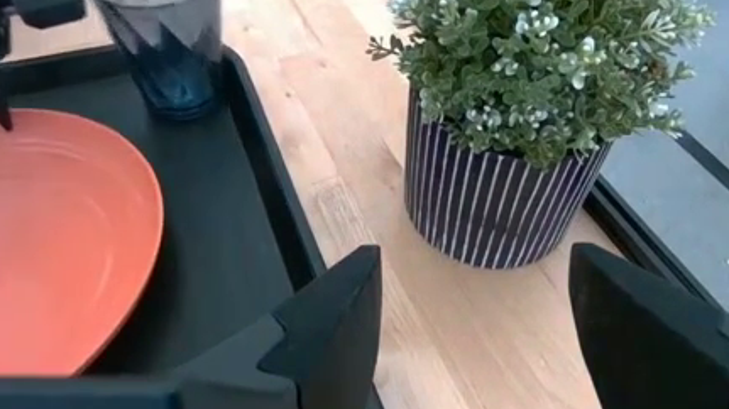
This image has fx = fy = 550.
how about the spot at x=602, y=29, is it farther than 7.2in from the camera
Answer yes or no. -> Yes.
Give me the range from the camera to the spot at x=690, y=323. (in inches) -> Its depth is about 3in.
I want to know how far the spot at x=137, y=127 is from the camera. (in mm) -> Roughly 455mm.
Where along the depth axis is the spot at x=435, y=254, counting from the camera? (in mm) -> 385mm.
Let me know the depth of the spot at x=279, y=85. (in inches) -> Its depth is about 20in.
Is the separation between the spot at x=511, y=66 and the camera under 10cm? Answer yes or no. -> No.
